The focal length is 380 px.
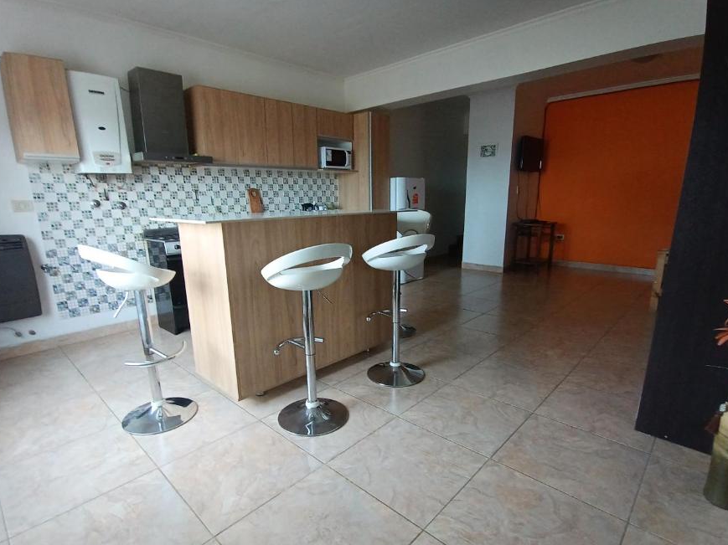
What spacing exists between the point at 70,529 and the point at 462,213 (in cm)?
807

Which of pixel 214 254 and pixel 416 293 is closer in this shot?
pixel 214 254

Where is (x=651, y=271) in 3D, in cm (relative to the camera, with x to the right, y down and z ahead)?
(458, 0, 603)

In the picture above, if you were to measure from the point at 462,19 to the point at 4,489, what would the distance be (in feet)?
15.1

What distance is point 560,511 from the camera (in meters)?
1.48

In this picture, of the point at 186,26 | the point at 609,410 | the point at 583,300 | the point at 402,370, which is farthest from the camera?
the point at 583,300

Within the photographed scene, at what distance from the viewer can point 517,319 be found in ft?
12.8

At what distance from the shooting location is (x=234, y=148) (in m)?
4.04

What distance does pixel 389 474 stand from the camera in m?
1.70

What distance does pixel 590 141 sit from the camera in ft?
21.0

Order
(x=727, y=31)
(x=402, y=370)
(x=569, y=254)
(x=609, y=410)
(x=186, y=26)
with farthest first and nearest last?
1. (x=569, y=254)
2. (x=186, y=26)
3. (x=402, y=370)
4. (x=609, y=410)
5. (x=727, y=31)

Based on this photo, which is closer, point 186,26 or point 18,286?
point 18,286

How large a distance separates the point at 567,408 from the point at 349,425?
1.32 metres

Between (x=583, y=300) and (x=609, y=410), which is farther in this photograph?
(x=583, y=300)

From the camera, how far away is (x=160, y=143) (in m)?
3.48

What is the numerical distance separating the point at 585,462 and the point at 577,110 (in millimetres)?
6456

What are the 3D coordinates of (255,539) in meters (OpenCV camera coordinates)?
(-0.41, 1.02, 1.38)

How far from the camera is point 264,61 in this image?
4.65 meters

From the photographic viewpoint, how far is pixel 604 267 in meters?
6.47

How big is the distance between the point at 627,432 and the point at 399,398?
125 cm

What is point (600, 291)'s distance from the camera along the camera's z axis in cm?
500

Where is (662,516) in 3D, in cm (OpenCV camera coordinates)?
(119, 97, 146)

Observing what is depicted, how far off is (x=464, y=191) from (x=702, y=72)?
657 cm
